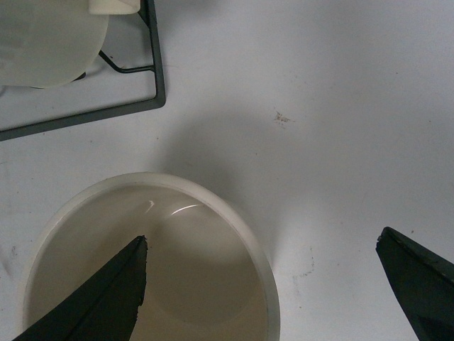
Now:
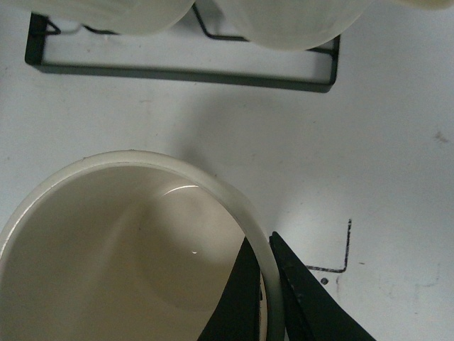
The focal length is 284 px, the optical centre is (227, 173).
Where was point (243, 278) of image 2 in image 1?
on the gripper
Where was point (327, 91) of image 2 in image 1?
[163, 104]
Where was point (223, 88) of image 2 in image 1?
[70, 130]
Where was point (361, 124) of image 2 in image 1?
[202, 127]
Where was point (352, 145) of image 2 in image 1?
[199, 150]
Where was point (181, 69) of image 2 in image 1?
[27, 124]
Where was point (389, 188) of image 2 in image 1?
[244, 183]
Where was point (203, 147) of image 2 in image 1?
[62, 192]
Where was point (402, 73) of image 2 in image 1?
[230, 66]
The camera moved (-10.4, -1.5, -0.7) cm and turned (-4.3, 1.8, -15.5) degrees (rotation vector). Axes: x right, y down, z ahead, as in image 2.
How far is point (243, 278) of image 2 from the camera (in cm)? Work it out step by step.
Same point in image 1: it moves with the camera, so can't triangulate
Estimated depth ~ 7.4 cm
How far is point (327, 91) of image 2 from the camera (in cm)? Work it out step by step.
Same point in image 1: (163, 104)
Lens distortion: small
Corrected for the turn = (163, 104) rotated by (4.3, -1.8, 15.5) degrees = (176, 64)
Shift in x = 176 - 327 = -151 px
Pixels from centre = 176 - 227 = -51 px
Depth = (focal length * move right - pixels from centre * move ahead) / shift = (284 * (-10.4) - (-51) * (-0.7)) / (-151) = (-2953.6 - 35.7) / (-151) = -2989.3 / (-151) = 19.8 cm
